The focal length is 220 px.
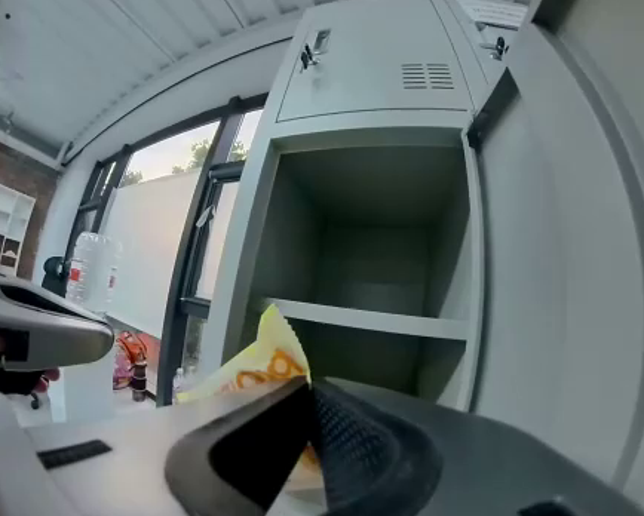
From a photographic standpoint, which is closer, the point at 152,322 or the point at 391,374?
the point at 391,374

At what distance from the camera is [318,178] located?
0.41 metres

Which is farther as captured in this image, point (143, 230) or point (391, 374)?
point (143, 230)

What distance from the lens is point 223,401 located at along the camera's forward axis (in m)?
0.07

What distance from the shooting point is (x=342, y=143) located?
0.873ft

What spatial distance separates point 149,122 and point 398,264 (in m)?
2.62

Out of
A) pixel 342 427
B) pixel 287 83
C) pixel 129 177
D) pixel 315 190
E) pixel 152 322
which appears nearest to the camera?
pixel 342 427

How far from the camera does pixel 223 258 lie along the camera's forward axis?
0.821 feet

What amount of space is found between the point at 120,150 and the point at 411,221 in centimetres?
331.3

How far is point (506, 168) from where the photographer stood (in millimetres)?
153

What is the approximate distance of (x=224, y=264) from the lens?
24.7cm

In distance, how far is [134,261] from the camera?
1.46 m

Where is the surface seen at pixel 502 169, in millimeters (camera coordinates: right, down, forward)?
(159, -78, 160)

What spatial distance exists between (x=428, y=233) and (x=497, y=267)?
438 millimetres

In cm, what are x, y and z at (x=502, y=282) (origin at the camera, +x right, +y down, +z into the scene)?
(14.7, 1.9, 15.5)

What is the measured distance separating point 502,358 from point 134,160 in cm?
305.0

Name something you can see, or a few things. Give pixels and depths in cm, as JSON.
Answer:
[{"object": "packet", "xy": [264, 364], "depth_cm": 11.0}]

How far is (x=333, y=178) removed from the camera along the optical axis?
39.9 centimetres
